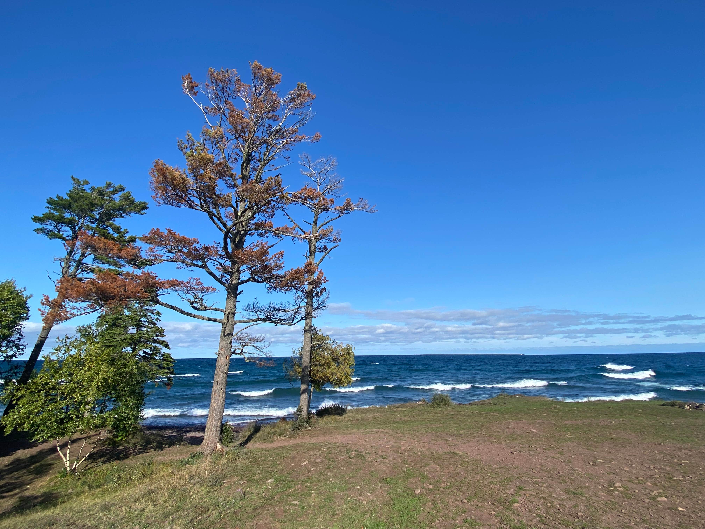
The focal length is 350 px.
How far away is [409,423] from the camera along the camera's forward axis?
1664 cm

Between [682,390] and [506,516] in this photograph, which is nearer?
[506,516]

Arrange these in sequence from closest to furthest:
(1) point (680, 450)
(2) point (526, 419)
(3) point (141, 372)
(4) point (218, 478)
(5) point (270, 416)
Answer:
(4) point (218, 478)
(1) point (680, 450)
(3) point (141, 372)
(2) point (526, 419)
(5) point (270, 416)

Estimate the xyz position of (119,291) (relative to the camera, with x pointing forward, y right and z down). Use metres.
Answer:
(10.60, -7.07, 0.82)

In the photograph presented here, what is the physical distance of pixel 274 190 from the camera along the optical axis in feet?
42.0

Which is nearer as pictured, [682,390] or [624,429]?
[624,429]

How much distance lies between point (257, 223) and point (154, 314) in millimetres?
10213

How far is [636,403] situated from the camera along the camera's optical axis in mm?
21922

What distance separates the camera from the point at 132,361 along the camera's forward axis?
1351cm

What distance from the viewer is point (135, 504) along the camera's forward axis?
7.86 m

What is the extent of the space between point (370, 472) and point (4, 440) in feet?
64.9

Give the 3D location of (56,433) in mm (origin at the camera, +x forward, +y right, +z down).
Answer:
(11180, -9482, 5423)

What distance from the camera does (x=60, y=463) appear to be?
1371 centimetres

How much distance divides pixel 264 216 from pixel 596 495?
1278 centimetres

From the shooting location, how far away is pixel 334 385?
62.1 feet

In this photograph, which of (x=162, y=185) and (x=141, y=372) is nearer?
(x=162, y=185)

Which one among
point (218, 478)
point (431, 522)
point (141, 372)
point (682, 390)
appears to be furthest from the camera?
point (682, 390)

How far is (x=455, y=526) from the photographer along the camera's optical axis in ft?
21.1

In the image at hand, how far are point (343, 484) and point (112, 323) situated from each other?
50.0ft

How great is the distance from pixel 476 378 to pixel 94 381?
2307 inches

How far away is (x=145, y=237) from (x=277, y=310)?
5.15 metres

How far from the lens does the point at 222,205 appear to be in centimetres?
1245

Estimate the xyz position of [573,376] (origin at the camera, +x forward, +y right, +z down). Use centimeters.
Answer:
(5966, 3775, 1914)
